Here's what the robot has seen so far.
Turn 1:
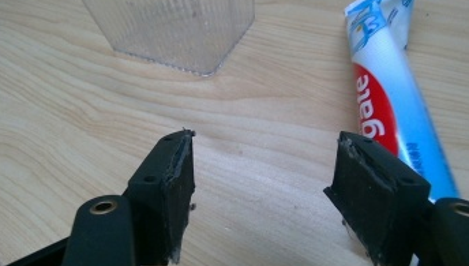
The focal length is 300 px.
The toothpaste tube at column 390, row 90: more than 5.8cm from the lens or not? Yes
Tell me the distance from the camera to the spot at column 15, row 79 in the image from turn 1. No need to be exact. Roughly 25cm
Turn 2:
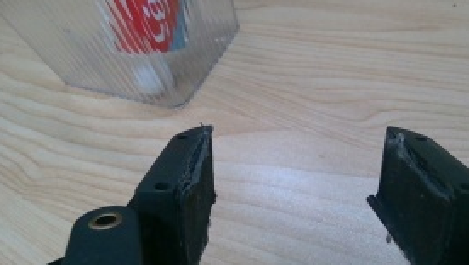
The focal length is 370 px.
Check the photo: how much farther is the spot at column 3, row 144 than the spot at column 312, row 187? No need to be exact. Roughly 7cm
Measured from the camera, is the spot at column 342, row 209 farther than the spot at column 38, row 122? No
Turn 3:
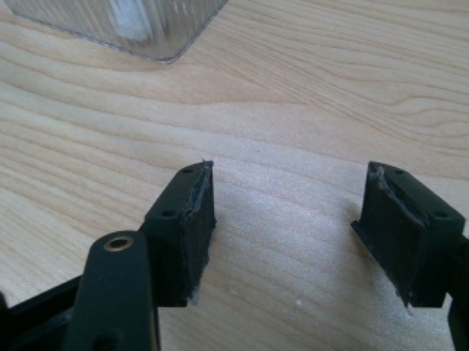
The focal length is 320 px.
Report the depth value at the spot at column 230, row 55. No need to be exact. Roughly 15cm
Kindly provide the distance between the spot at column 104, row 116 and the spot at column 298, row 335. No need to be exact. Roughly 11cm
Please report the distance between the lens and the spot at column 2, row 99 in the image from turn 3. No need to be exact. Roughly 15cm
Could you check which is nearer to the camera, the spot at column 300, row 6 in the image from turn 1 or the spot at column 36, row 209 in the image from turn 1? The spot at column 36, row 209 in the image from turn 1
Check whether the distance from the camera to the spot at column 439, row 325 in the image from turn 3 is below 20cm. Yes
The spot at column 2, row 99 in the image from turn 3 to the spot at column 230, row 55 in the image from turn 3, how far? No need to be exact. Roughly 10cm
